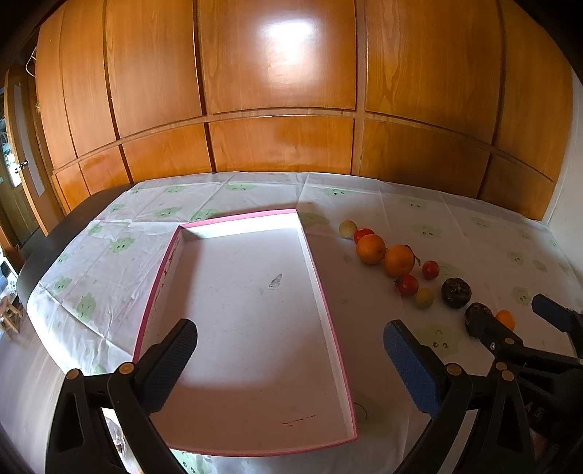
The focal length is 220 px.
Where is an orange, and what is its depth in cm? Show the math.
Pixel: (371, 249)
Edges: (367, 234), (374, 264)
Apparent size = √((374 − 367)² + (264 − 234)²) = 31 px
Actual size ≈ 3.8 cm
Depth = focal length × actual size / apparent size = 220 × 3.8 / 31 = 27.0 cm
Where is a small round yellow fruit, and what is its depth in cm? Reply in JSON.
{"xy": [347, 229], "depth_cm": 32.0}
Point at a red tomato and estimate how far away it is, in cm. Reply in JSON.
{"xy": [430, 270], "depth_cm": 25.4}
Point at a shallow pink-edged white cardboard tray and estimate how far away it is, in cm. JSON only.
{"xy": [262, 385], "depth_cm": 17.2}
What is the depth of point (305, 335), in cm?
21.0
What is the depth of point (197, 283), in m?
0.263
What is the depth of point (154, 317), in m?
0.210
